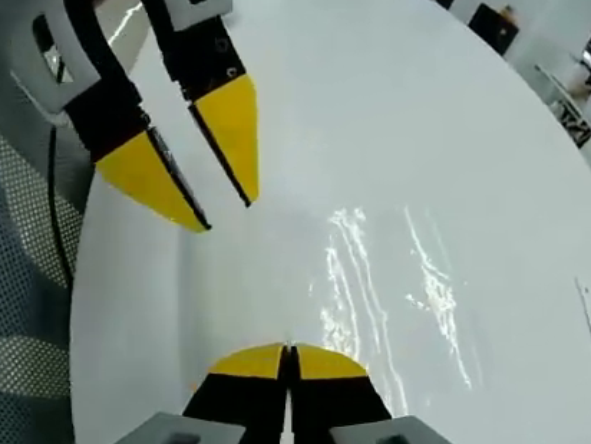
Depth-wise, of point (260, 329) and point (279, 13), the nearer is point (260, 329).
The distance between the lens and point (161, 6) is 7.4 centimetres.
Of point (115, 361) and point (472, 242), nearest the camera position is point (115, 361).
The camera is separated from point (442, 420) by 17.1 centimetres.
